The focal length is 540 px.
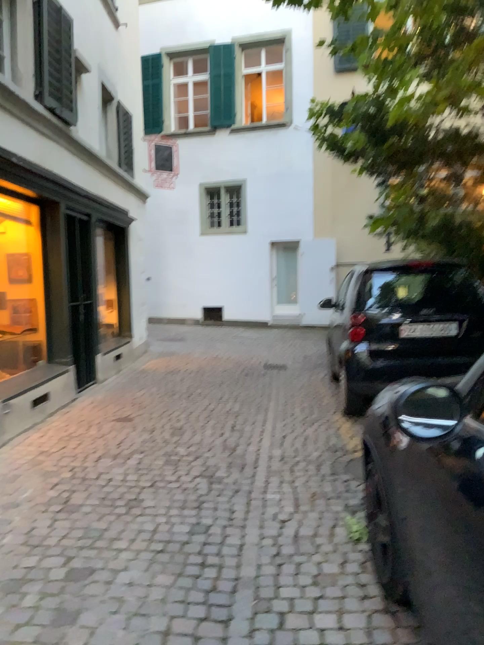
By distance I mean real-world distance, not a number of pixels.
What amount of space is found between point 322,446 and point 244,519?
4.53 feet

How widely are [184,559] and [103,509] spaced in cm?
75

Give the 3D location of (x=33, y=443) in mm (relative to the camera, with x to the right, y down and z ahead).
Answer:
(-1639, 1009, 4223)

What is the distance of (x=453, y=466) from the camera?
1.38 m

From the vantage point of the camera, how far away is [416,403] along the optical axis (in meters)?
1.43

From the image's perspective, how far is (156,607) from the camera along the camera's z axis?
2.21m

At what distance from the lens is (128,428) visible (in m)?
4.70

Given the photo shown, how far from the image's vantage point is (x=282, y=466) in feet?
12.5

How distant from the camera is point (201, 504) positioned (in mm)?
3174

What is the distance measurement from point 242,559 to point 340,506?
0.78 meters

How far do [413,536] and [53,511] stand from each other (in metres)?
2.10

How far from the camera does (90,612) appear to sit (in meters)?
2.17

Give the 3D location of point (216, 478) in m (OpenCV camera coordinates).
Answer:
(-0.16, 1.09, 3.57)

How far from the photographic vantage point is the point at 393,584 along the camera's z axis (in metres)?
2.29

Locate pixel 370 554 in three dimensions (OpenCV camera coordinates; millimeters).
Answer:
(611, 1127, 2529)

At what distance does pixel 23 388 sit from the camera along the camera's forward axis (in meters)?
4.71
